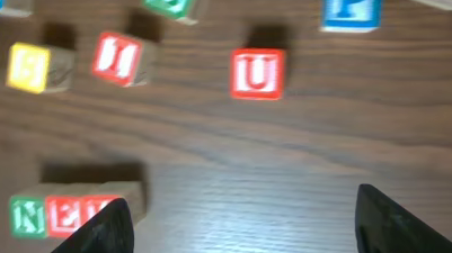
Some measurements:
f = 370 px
Question: Looking at the picture, what's the actual width of the red-edged cube @ (257, 63)? [centimeters] Answer in a sentence.
Answer: It measures about 3.2 cm.

Question: how far is the red-edged cube @ (257, 63) from the yellow cube @ (40, 63) in real life
[centimeters] Tell me briefly.
Answer: Straight line: 15.2 cm.

